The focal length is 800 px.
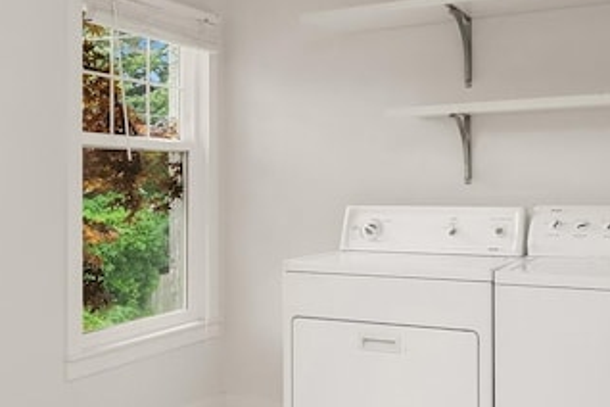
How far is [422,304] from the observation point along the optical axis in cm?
262

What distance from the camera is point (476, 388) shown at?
254 cm

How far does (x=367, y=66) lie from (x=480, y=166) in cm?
65

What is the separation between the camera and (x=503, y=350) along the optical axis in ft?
8.24

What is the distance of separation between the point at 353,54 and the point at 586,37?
0.93 metres

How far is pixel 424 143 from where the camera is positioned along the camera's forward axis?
3386 millimetres

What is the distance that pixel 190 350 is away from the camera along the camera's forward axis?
3563mm

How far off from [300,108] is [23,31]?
4.55 ft

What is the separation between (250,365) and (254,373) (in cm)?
4

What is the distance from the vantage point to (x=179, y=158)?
359cm

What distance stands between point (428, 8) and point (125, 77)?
1225 millimetres

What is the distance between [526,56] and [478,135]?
0.35 meters

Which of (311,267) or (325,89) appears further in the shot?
(325,89)

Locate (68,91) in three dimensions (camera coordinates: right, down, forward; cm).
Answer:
(-85, -40, 281)

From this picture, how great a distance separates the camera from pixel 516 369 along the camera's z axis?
249cm

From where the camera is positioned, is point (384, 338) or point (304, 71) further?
point (304, 71)

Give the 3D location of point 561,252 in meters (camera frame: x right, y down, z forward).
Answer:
(0.90, 0.17, 2.96)

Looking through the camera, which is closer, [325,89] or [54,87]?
[54,87]

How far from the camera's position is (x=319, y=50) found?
3.60m

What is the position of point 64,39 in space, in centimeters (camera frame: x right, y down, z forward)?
(-86, -58, 278)

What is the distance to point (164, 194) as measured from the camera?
3512 mm
